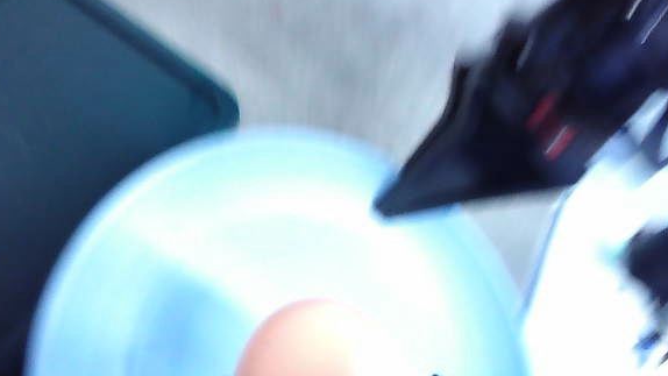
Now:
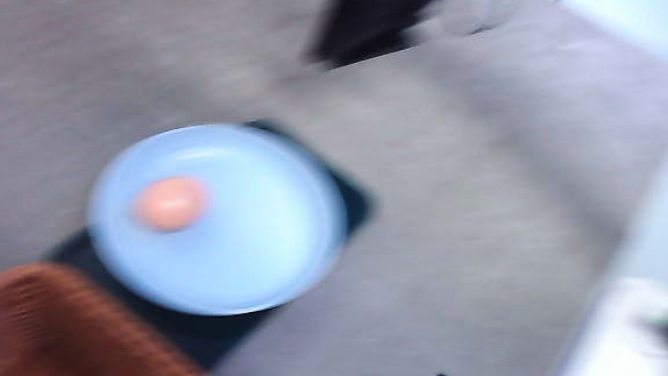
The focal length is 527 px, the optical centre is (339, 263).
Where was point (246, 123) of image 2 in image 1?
out of view
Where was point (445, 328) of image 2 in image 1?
hidden
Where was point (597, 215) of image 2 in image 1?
hidden
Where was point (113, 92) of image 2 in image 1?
out of view
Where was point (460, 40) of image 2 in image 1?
out of view
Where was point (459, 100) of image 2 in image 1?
out of view
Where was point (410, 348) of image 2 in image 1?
hidden
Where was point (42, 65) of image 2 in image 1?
out of view
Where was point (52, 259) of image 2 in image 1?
out of view
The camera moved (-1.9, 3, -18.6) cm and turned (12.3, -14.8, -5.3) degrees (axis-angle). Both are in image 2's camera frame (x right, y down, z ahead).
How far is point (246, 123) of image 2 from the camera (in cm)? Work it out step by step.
Same point in image 1: out of view, so can't triangulate
Depth by eye ~ 56.2 cm
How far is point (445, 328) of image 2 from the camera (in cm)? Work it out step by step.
Same point in image 1: hidden, so can't triangulate
Depth by eye ~ 47.0 cm
